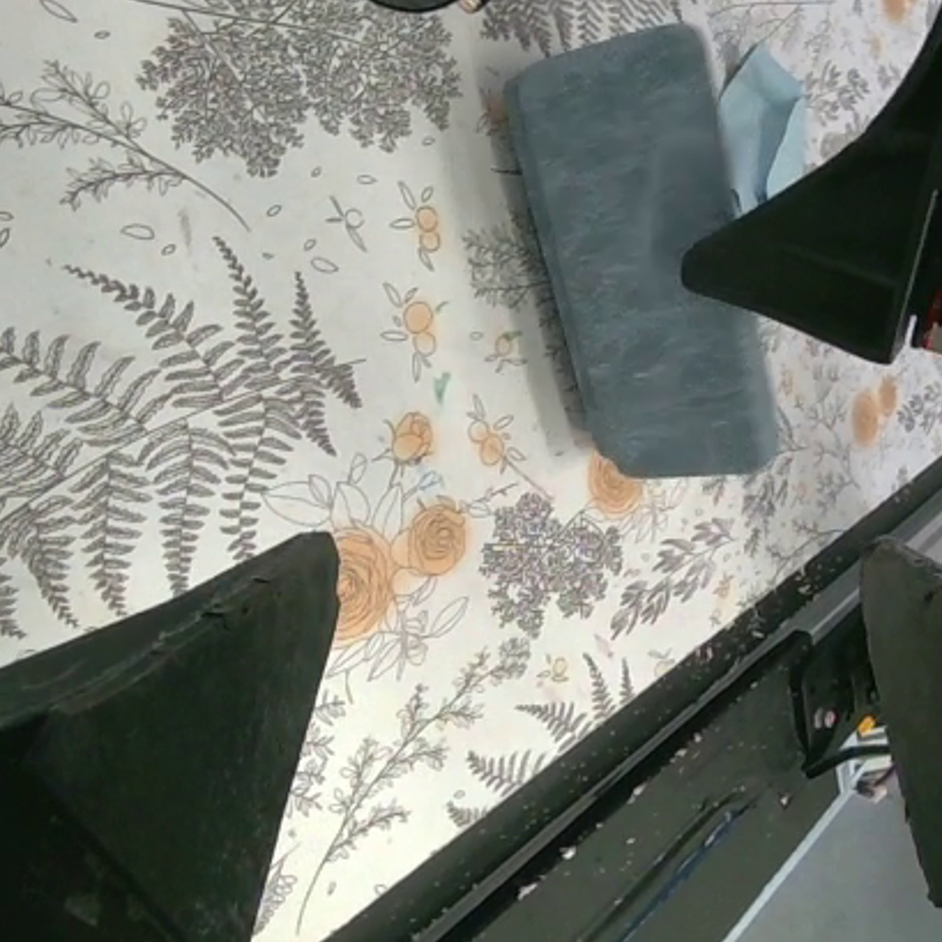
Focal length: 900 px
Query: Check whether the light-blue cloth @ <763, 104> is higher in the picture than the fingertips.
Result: yes
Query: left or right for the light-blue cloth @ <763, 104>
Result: right
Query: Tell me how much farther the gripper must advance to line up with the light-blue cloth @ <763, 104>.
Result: 363 millimeters
